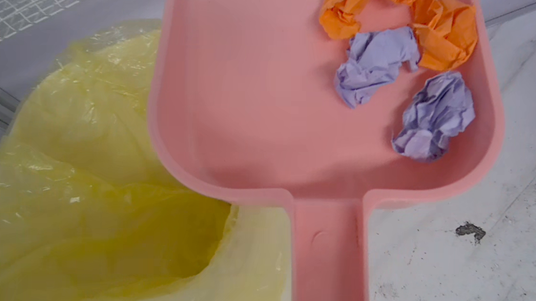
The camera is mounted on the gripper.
<question>Would shifting the lilac scrap at (438, 115) to the left, in the camera's view, reduce its clearance from the pink dustpan?</question>
<answer>yes</answer>
<question>Measuring distance in pixels from the image's bottom edge, which of the pink dustpan or the orange scrap at (444, 24) is closer?</question>
<answer>the pink dustpan</answer>
<question>Were the wrist camera rolled upside down about its lens axis, would the lilac scrap at (438, 115) show up to the right or left of the pink dustpan?</question>
<answer>left</answer>
<question>Where, right or left, would the orange scrap at (444, 24) be in a top-bottom flipped copy of the picture?</question>
<answer>right</answer>
